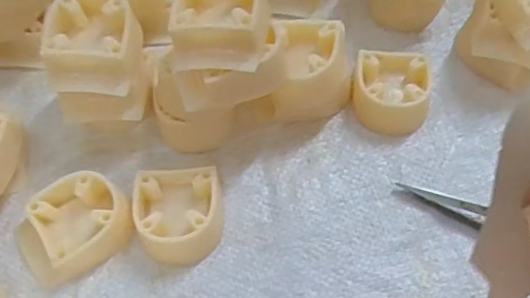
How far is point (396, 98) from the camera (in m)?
0.33
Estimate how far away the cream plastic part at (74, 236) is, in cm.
29.9
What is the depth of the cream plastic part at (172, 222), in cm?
30.3
